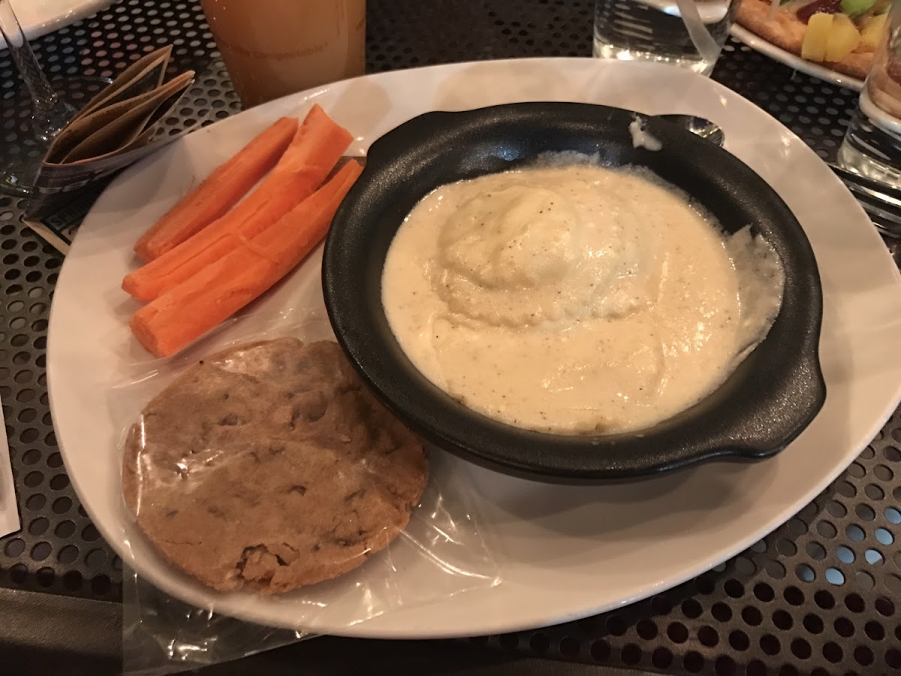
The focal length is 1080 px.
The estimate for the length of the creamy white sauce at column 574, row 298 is 4.7 inches.
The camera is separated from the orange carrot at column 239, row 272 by 13.8 inches.
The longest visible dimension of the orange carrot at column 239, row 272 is 3.6 inches.
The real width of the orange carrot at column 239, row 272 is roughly 0.7 inches.
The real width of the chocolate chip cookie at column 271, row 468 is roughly 3.3 inches.
